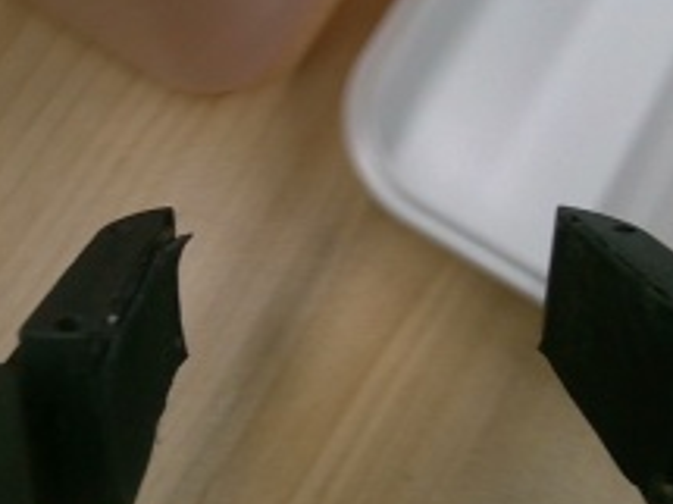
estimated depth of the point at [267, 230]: 0.166 metres
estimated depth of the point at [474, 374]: 0.164 metres
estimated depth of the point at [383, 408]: 0.162 metres
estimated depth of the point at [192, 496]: 0.156 metres
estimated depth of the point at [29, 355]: 0.068 metres
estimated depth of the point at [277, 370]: 0.161 metres
